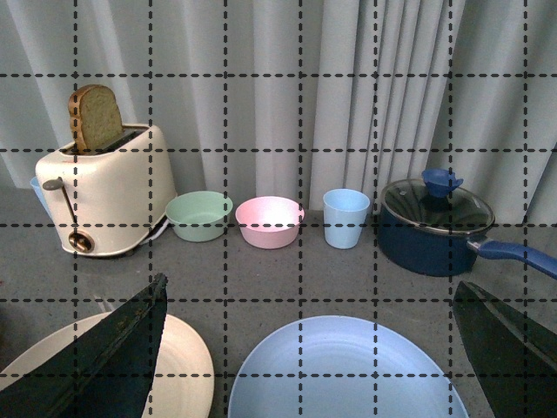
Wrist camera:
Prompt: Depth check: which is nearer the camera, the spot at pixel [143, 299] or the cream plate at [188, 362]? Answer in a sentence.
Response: The spot at pixel [143, 299] is closer to the camera.

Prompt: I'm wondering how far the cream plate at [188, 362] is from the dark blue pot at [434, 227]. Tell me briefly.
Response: Roughly 36.6 cm.

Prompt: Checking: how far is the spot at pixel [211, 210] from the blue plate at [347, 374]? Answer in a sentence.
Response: My estimate is 39.6 cm.

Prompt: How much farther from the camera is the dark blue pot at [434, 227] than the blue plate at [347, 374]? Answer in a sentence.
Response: The gap is 10.8 cm.

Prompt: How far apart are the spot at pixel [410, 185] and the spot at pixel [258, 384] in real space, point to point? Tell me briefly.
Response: 41.2 cm or so.

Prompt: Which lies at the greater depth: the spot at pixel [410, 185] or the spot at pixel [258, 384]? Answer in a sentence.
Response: The spot at pixel [410, 185] is further away.

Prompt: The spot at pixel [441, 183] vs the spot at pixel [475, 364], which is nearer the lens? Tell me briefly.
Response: The spot at pixel [475, 364].

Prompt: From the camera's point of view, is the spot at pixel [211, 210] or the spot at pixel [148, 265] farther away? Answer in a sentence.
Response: The spot at pixel [211, 210] is the more distant one.

